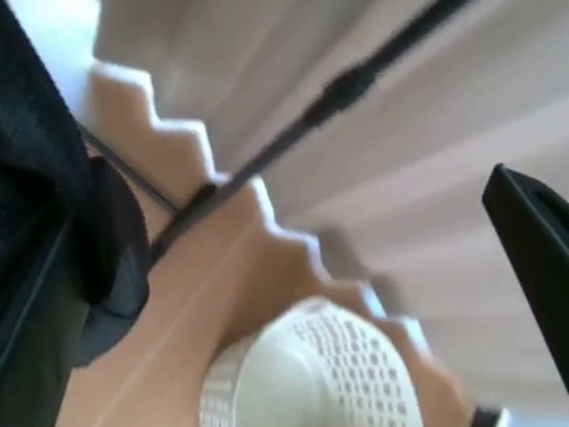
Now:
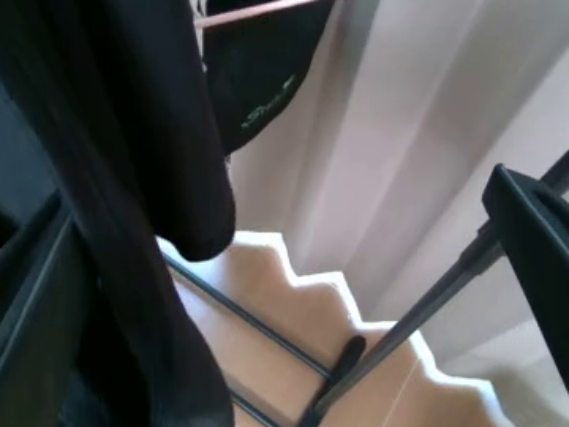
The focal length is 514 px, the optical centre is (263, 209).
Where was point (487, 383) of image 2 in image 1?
[314, 238]
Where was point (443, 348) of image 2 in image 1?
[283, 205]
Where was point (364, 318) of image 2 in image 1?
[217, 168]
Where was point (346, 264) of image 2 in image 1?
[210, 114]
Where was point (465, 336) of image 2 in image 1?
[303, 196]
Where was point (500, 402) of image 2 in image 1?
[321, 254]
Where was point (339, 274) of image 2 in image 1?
[201, 122]
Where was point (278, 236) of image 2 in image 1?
[147, 77]
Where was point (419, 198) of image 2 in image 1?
[288, 58]
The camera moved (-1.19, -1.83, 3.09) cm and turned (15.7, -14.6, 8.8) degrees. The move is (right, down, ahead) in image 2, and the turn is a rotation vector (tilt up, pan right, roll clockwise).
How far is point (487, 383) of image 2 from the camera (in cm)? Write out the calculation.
Match in image 1: (314, 238)
Lens distortion: small
Corrected for the turn = (314, 238) rotated by (-15.7, 14.6, -8.8) degrees = (476, 372)
Disparity in x = 476 − 487 = -11 px
Pixels from centre = 476 − 263 = 213 px
Depth = (focal length × move right − pixels from centre × move ahead) ÷ disparity = (514 × (-1.19) − 213 × 3.09) ÷ (-11) = (-611.66 − 658.17) ÷ (-11) = -1269.83 ÷ (-11) = 115.4 cm
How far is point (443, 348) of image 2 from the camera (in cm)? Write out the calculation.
Match in image 1: (283, 205)
Lens distortion: small
Corrected for the turn = (283, 205) rotated by (-15.7, 14.6, -8.8) degrees = (433, 338)
Disparity in x = 433 − 443 = -10 px
Pixels from centre = 433 − 263 = 170 px
Depth = (focal length × move right − pixels from centre × move ahead) ÷ disparity = (514 × (-1.19) − 170 × 3.09) ÷ (-10) = (-611.66 − 525.3) ÷ (-10) = -1136.96 ÷ (-10) = 113.7 cm
